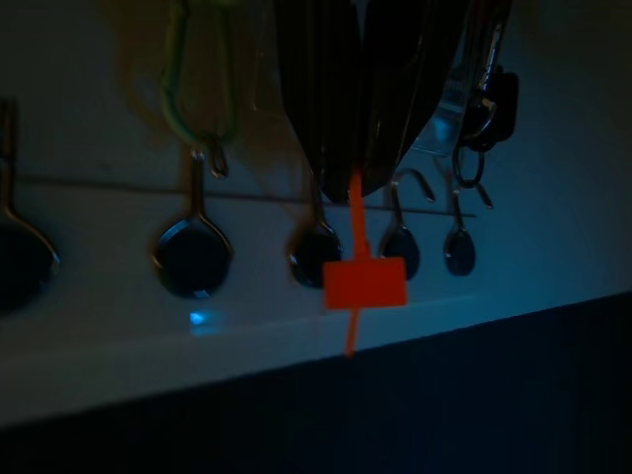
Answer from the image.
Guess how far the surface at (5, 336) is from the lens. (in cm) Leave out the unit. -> 8.9
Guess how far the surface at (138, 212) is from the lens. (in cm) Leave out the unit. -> 10.3
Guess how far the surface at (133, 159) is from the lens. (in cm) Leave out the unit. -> 10.1
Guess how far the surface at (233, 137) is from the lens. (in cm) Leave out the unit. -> 11.4
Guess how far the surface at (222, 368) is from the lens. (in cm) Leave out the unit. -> 12.0
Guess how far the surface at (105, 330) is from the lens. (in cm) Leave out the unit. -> 10.1
